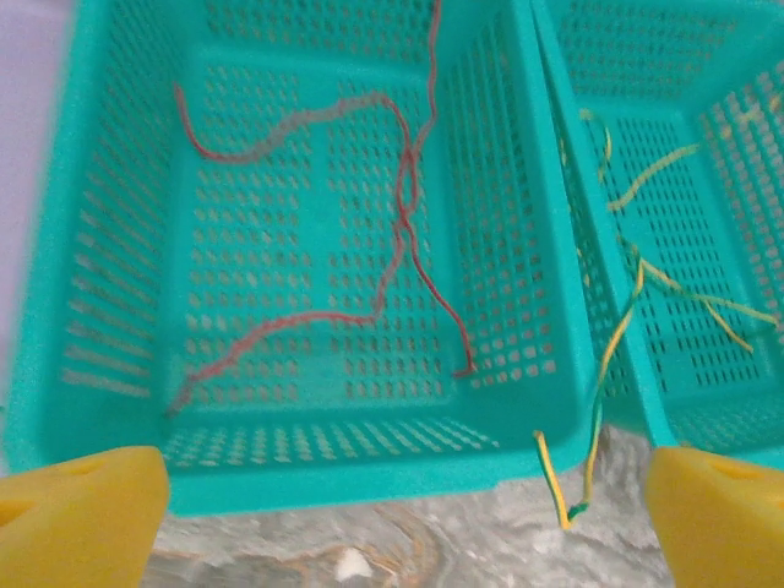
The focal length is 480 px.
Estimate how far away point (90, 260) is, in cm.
22.3
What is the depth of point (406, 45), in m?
0.379
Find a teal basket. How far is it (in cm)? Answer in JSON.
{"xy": [169, 250], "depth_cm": 30.7}
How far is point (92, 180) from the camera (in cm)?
22.8
